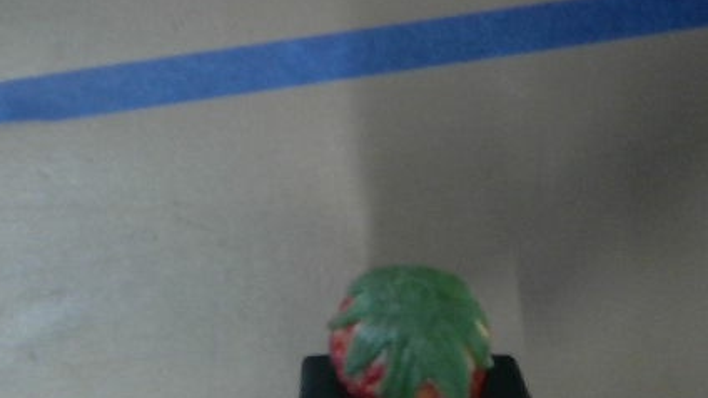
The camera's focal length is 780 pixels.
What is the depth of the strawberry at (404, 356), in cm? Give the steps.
True span ≈ 2.7 cm
Edges: (335, 366), (488, 344)
Span in the image = √((488 − 335)² + (366 − 344)²) = 155 px
Depth = focal length × true span ÷ span in the image = 780 × 2.7 ÷ 155 = 13.6 cm
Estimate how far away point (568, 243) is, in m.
0.175
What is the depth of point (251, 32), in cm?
16.2
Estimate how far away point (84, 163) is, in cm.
16.8
